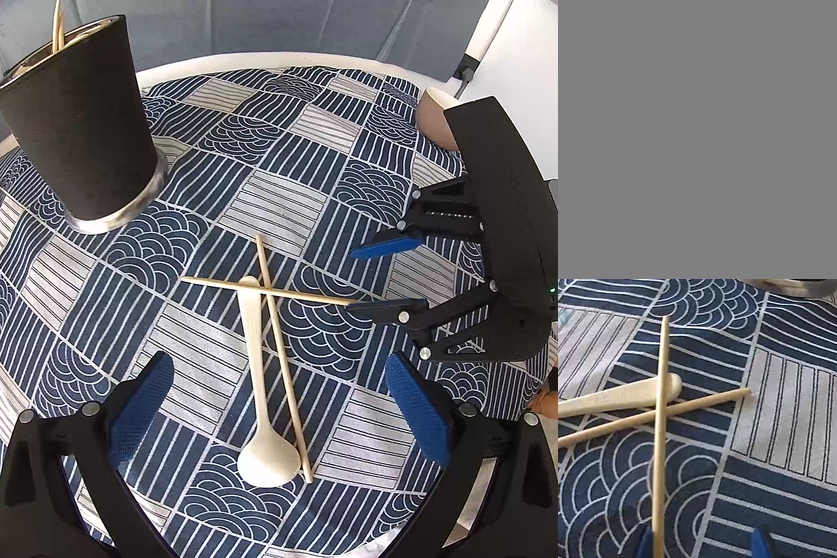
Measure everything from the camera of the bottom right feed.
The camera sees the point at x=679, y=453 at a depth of 14.3 cm.
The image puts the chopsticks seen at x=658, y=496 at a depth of 13.1 cm.
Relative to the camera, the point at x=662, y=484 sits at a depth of 13.4 cm.
